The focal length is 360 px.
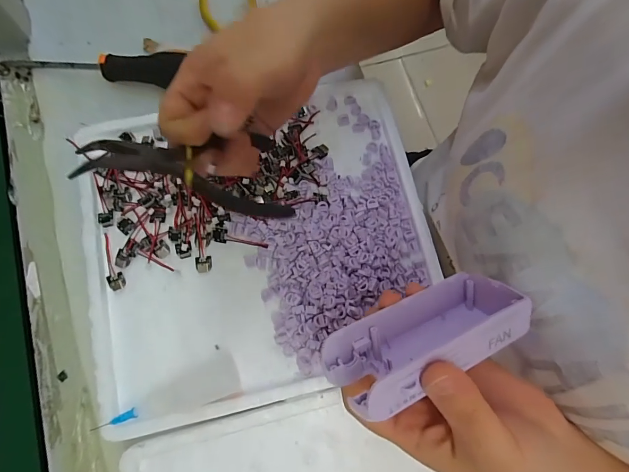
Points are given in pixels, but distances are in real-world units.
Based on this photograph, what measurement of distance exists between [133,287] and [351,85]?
25.6cm

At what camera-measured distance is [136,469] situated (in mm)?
243

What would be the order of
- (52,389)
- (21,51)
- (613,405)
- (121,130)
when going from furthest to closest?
1. (21,51)
2. (121,130)
3. (52,389)
4. (613,405)

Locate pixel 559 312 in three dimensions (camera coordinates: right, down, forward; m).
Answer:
(0.134, 0.042, 0.192)

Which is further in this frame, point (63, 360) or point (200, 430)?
point (63, 360)

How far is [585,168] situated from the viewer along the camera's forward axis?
0.587ft

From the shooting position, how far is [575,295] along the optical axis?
18.7cm

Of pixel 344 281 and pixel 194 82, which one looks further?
pixel 344 281

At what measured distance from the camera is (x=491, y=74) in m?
0.27

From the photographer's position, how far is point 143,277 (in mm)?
281

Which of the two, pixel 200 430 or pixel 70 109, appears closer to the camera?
pixel 200 430

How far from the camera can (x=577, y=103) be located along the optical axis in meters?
0.18

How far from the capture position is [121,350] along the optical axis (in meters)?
0.26

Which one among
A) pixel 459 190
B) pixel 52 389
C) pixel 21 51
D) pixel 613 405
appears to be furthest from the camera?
pixel 21 51

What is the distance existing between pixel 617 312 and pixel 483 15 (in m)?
0.21

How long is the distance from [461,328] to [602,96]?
0.463 ft

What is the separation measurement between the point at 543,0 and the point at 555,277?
0.541 feet

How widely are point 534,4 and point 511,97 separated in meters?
0.06

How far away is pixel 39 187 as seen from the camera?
12.25 inches

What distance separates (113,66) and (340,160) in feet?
0.73

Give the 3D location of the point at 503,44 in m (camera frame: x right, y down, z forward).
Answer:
(0.131, -0.132, 0.251)

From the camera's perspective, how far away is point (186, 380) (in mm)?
260

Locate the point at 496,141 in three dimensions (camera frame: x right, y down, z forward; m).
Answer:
(0.111, -0.057, 0.218)
